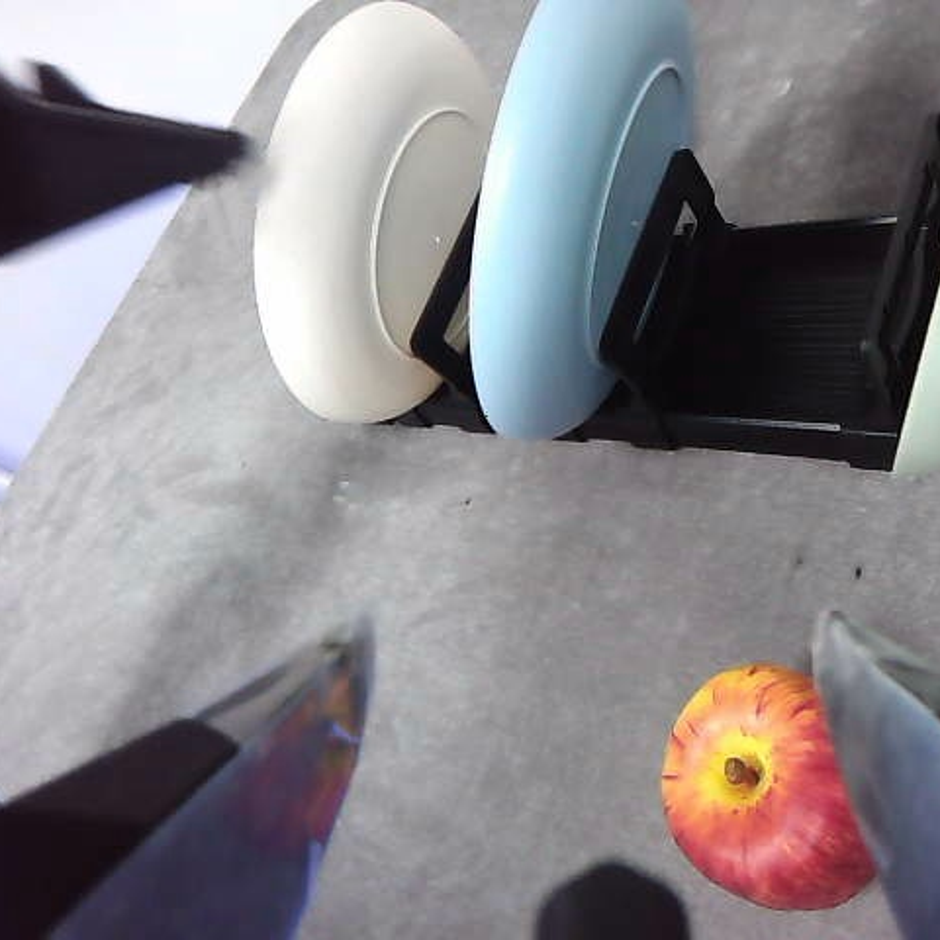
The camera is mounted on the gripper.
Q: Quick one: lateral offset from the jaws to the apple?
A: 4.7 cm to the right
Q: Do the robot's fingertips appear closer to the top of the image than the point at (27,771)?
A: yes
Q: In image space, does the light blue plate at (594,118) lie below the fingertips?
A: no
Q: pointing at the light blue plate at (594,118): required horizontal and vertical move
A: 0.1 cm to the left; 7.4 cm up
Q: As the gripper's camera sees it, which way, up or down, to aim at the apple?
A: down
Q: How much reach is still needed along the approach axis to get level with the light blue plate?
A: ~18.8 cm
